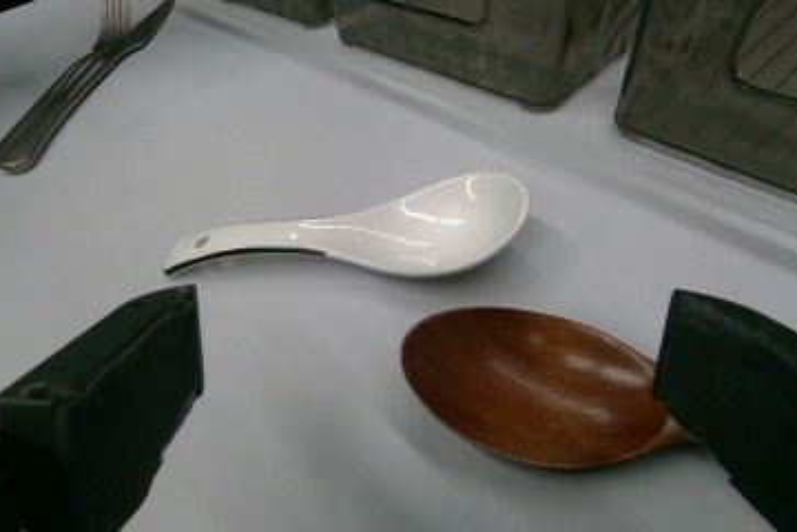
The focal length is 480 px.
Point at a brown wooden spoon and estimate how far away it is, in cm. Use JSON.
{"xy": [530, 382], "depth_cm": 12.2}
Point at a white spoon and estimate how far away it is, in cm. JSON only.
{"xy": [432, 233], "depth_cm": 16.1}
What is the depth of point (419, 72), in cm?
25.2
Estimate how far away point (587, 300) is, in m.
0.15
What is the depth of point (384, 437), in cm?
12.9
